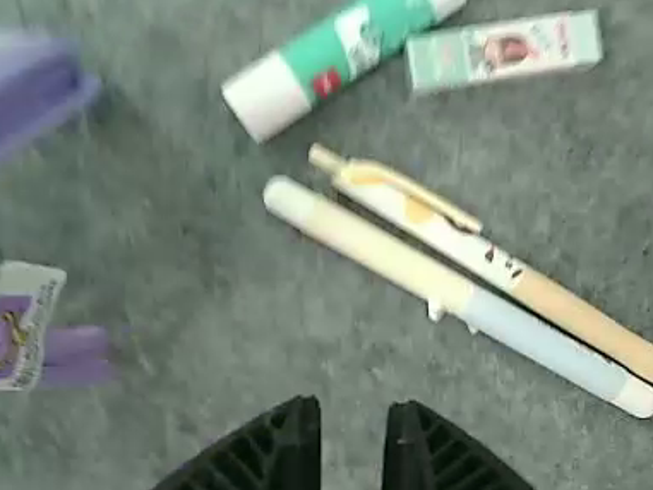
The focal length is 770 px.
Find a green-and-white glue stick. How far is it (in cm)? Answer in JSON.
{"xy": [343, 43], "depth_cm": 24.2}
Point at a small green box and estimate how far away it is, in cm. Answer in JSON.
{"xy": [504, 50], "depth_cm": 24.7}
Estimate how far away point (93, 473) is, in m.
0.253
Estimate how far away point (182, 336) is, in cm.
25.6
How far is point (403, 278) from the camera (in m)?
0.250
